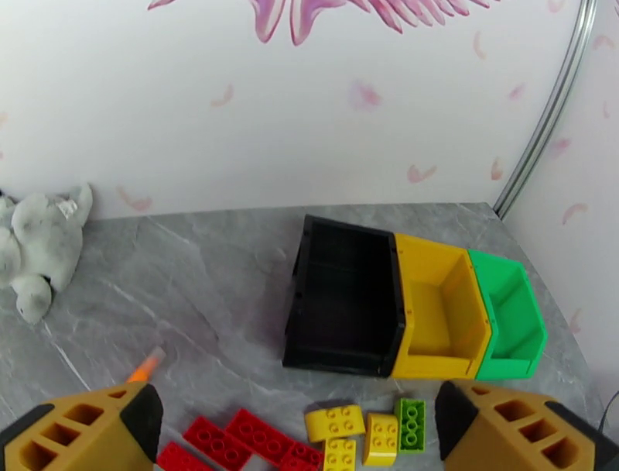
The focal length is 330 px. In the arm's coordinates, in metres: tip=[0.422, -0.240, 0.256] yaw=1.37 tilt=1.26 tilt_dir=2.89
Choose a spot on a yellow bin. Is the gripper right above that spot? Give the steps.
Yellow bin: pixel (448, 331)
Going straight down, the gripper lands at: (255, 464)
Offset right in the image ≈ 0.256 m
Offset up in the image ≈ 0.172 m
Image right, in the arm's axes = (cos(yaw), sin(yaw)) = (cos(1.37), sin(1.37)) = (0.199, 0.980)
Image up, in the arm's axes = (-sin(yaw), cos(yaw)) = (-0.980, 0.199)
Move = offset right · image right + offset up · image up = 0.256 · (0.199, 0.980) + 0.172 · (-0.980, 0.199) = (-0.118, 0.285) m
Target = tip + move = (0.422, -0.240) + (-0.118, 0.285) = (0.304, 0.045) m
Length of the move = √((-0.118)² + 0.285²) = 0.308 m
Lined up (within 0.02 m)? 0.308 ≥ 0.02, so no
